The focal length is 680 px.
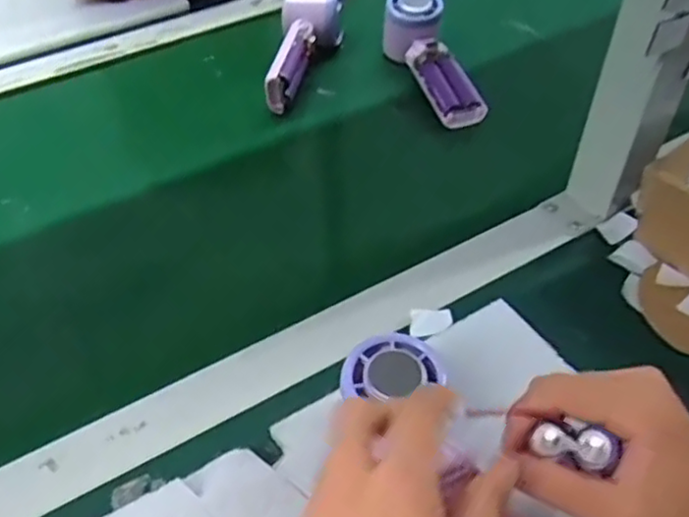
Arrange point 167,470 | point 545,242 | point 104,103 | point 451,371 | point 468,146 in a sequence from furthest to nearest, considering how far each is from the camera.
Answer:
1. point 468,146
2. point 104,103
3. point 545,242
4. point 451,371
5. point 167,470

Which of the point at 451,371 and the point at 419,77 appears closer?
the point at 451,371

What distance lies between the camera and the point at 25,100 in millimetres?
568

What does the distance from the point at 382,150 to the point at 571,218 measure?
10.96 inches

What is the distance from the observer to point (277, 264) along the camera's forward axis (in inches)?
40.64

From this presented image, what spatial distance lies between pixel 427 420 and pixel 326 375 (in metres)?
0.156

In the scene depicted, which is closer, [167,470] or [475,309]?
[167,470]

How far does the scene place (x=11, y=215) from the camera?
0.551 meters

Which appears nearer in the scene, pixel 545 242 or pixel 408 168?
pixel 545 242

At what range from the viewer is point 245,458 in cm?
38.2

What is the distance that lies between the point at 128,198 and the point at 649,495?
1.515 ft

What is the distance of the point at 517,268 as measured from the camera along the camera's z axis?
49.7 cm

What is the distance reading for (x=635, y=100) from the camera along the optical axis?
437mm

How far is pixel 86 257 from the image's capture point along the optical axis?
57.9cm

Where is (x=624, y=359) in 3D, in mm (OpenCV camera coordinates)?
(176, 63, 431)

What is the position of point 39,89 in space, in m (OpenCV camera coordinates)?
(-0.260, -0.144, 0.575)

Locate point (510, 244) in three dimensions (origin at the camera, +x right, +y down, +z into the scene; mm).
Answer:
(123, -11, 507)

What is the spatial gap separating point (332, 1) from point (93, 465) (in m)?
0.488

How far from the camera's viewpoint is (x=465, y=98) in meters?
0.615

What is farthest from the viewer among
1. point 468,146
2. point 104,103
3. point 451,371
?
point 468,146

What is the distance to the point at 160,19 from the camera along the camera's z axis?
773mm

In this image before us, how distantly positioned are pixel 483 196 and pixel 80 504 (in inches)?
19.38

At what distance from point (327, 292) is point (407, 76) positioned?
451 mm
